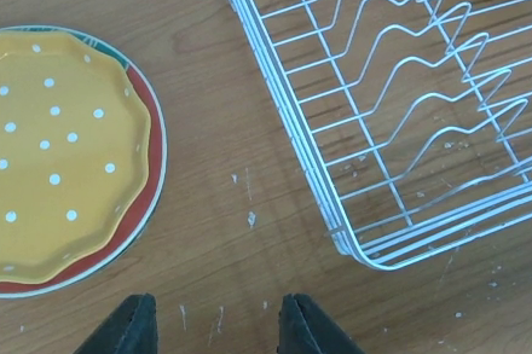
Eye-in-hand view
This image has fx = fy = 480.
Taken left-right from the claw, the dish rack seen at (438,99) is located 8.2 inches to the right.
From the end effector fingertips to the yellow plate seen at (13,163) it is 11.9 inches.
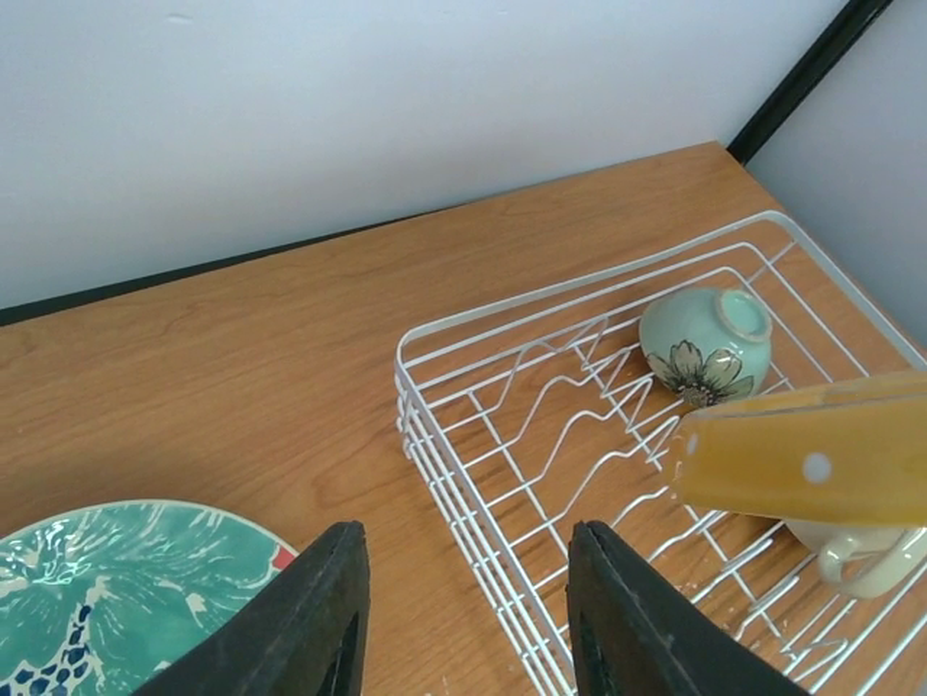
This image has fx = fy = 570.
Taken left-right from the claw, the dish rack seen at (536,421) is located 2.2 inches to the right.
